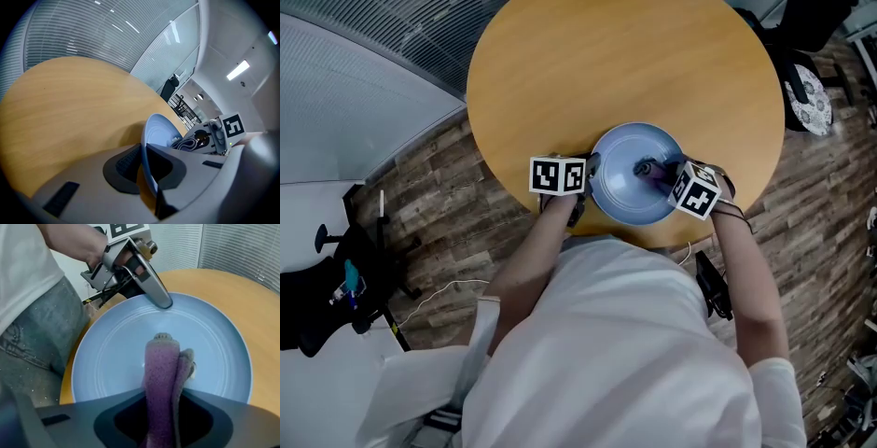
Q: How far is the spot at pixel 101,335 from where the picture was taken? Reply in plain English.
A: The camera is 181 mm from the spot at pixel 101,335.
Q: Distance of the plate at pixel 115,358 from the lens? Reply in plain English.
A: Somewhere near 168 mm.
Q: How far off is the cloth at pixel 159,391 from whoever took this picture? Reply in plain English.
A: I'd estimate 74 mm.
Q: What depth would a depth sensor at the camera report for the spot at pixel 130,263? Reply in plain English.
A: Approximately 149 mm.
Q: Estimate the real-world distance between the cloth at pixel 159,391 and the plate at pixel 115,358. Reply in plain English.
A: Best guess: 110 mm.
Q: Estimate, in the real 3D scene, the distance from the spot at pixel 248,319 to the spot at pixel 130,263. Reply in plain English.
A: Looks like 298 mm.
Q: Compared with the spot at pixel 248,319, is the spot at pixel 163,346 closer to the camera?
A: Yes
